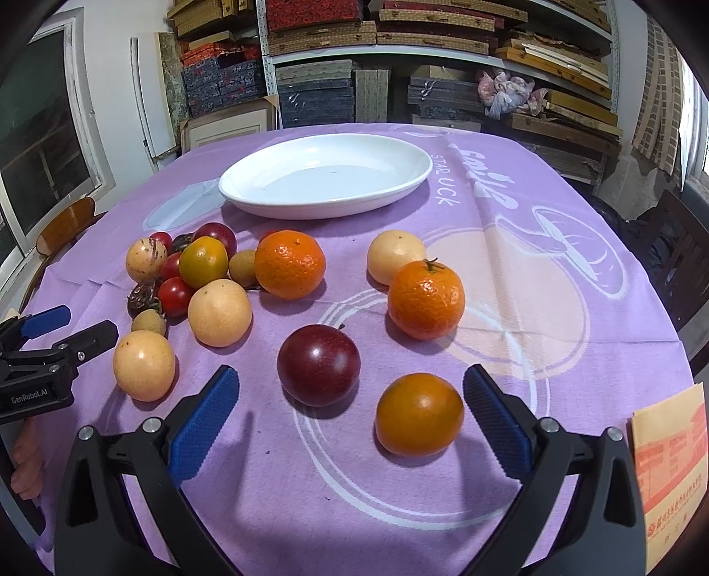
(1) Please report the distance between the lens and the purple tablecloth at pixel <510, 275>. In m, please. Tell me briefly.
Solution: It's roughly 0.193 metres from the lens.
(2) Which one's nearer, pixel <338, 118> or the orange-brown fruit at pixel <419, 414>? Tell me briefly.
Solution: The nearer one is the orange-brown fruit at pixel <419, 414>.
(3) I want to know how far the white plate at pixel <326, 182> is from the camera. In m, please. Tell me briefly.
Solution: Depth: 0.314 metres.
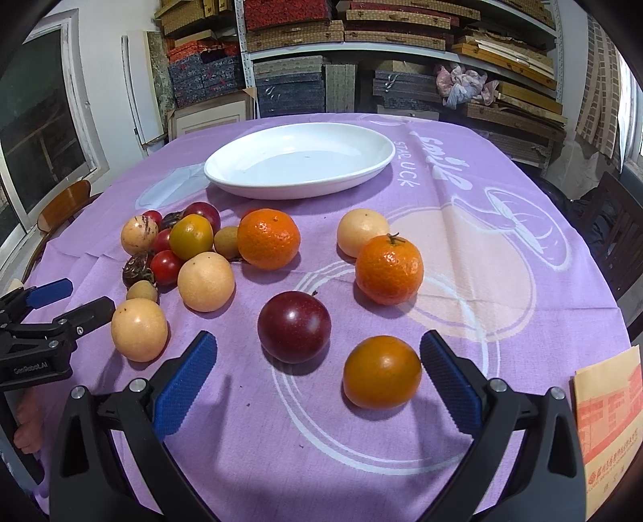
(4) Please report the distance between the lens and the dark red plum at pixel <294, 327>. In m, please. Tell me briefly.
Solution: It's roughly 0.121 metres from the lens.
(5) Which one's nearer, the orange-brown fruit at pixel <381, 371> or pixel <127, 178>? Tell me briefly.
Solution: The nearer one is the orange-brown fruit at pixel <381, 371>.
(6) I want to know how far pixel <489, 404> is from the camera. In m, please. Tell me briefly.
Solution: Depth: 0.055 metres.
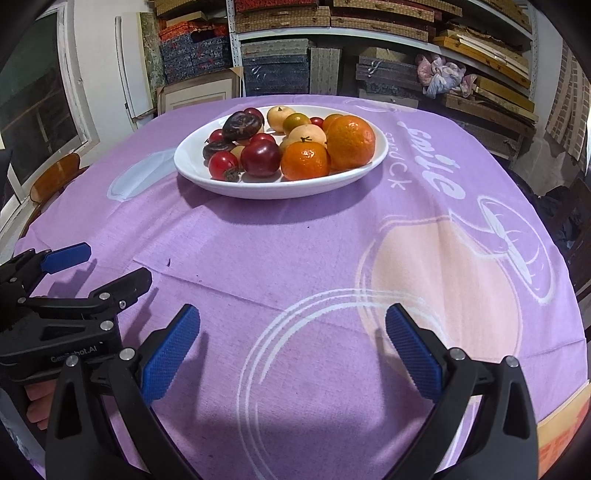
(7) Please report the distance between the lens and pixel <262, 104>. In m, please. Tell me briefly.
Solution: It's roughly 0.489 metres from the lens.
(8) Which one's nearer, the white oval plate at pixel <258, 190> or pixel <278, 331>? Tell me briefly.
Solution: The nearer one is pixel <278, 331>.
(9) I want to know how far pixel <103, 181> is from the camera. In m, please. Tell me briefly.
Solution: Depth: 0.305 metres.
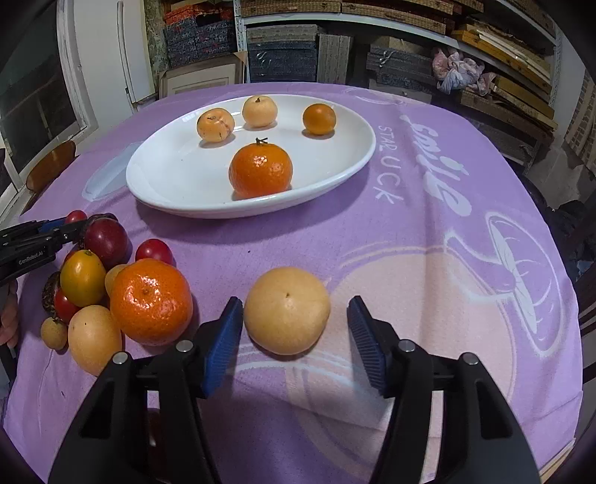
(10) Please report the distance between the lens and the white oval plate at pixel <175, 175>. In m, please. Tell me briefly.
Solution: It's roughly 0.206 metres from the lens.
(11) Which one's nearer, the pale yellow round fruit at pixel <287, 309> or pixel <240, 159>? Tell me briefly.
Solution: The nearer one is the pale yellow round fruit at pixel <287, 309>.
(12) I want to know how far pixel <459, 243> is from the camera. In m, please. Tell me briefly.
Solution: Depth: 0.151 metres.
